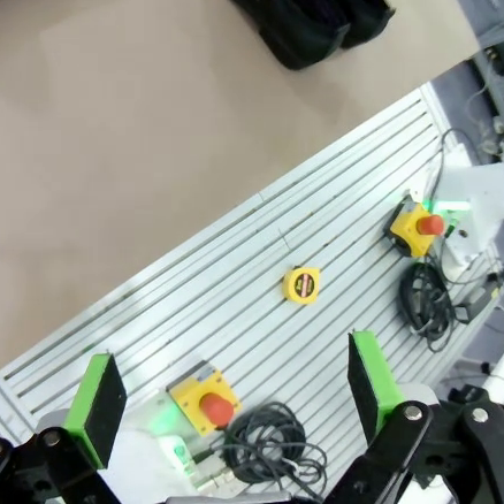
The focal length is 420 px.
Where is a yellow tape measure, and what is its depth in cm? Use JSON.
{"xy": [302, 283], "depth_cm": 66.0}
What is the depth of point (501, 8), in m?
2.325
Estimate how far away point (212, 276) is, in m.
0.620
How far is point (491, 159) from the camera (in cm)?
214.2
